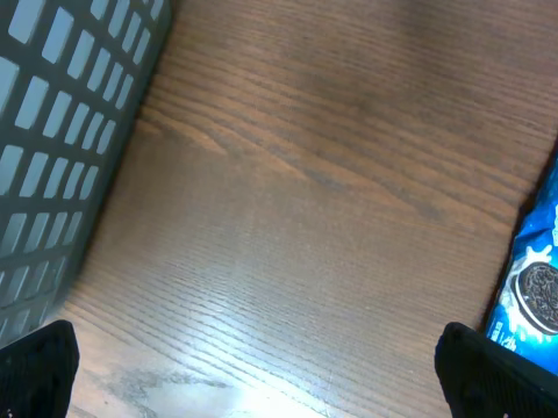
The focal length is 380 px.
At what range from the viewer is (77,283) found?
0.324 metres

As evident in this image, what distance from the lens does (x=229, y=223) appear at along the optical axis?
317 mm

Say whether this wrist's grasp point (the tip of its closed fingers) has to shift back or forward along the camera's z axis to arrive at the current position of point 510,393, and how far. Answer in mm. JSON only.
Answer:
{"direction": "back", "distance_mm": 23}

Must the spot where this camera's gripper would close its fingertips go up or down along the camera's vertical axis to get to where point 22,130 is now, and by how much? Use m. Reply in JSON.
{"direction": "up", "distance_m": 0.074}

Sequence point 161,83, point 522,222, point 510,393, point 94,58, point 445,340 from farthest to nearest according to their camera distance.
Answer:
point 161,83
point 522,222
point 94,58
point 445,340
point 510,393

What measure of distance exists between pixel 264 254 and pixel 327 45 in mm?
182

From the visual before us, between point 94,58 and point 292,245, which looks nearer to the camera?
point 94,58

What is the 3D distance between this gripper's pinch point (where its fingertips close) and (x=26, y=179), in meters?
0.177

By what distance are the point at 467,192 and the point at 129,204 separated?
279 millimetres

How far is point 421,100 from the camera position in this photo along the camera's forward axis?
310 mm

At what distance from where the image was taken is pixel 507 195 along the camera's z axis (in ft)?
0.994

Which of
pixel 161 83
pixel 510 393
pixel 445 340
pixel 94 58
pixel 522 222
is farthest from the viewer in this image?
pixel 161 83

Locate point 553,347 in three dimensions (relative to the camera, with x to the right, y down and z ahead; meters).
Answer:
(0.187, 0.095, 0.268)

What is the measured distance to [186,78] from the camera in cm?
32.4

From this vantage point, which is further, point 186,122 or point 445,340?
point 186,122

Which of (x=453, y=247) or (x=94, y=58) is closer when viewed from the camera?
(x=94, y=58)

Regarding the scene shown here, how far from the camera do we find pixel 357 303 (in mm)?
307

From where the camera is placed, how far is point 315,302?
309 millimetres

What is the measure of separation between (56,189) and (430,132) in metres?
0.279

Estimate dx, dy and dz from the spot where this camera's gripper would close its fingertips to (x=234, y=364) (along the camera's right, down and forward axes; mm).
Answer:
(-30, 95, 217)

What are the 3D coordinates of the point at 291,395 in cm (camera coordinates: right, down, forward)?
(1.0, 15.2, 30.8)

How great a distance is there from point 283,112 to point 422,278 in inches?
6.89

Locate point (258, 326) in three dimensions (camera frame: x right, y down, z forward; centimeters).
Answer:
(-1.7, 9.8, 31.2)

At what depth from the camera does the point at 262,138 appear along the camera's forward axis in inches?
12.51

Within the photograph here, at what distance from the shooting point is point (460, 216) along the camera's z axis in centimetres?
30.5

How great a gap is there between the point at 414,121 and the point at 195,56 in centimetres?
19.2

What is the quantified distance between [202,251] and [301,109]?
0.476ft
